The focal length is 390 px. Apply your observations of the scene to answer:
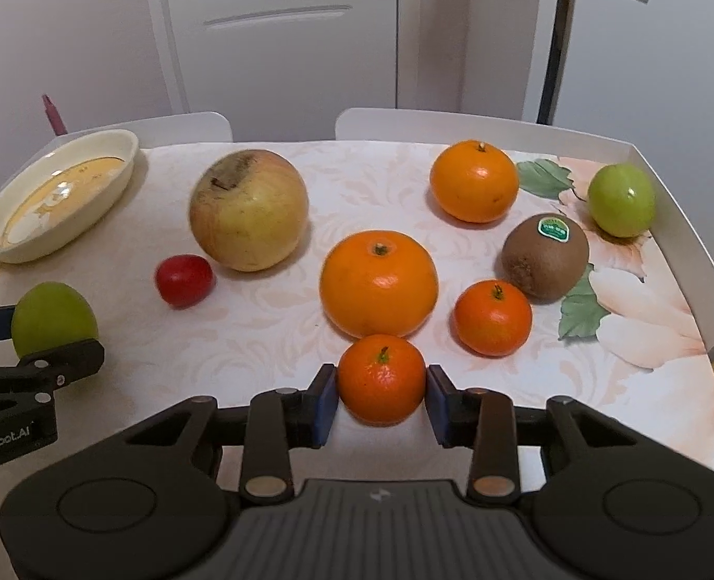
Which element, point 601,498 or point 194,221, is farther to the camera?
point 194,221

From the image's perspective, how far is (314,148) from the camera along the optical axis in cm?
32.7

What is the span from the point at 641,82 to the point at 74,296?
503 mm

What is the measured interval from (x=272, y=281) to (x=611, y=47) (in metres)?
0.377

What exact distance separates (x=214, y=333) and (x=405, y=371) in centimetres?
11.9

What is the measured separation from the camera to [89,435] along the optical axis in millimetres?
159

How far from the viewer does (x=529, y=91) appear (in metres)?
0.325

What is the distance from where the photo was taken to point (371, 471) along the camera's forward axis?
150 millimetres

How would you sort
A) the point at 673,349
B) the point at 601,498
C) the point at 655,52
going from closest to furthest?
the point at 601,498, the point at 673,349, the point at 655,52

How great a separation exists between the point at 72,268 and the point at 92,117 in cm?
93.9

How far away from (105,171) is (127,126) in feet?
0.178

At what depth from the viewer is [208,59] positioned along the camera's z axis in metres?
1.063

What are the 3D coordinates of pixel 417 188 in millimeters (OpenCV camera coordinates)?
(45, -76, 283)

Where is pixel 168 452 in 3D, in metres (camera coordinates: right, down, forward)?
(-0.037, 0.032, 0.065)

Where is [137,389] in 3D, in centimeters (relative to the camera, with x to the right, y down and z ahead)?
(-11.7, 5.3, 17.9)

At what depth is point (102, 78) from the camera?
834 mm

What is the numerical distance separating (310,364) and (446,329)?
0.236 feet

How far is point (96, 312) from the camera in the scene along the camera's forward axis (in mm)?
215

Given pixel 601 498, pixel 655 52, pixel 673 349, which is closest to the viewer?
pixel 601 498

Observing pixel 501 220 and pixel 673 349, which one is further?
pixel 501 220

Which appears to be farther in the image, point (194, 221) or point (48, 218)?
point (48, 218)

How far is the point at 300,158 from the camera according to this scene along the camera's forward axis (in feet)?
1.046

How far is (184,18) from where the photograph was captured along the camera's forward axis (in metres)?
0.947
